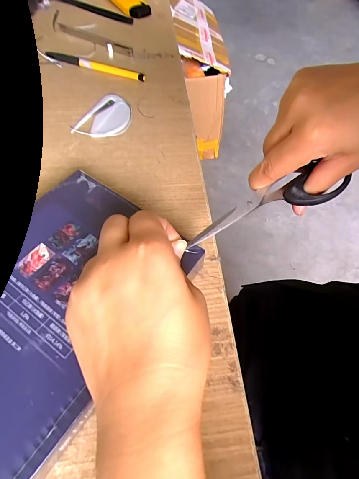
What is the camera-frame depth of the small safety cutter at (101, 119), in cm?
33.0
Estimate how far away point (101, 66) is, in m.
0.38
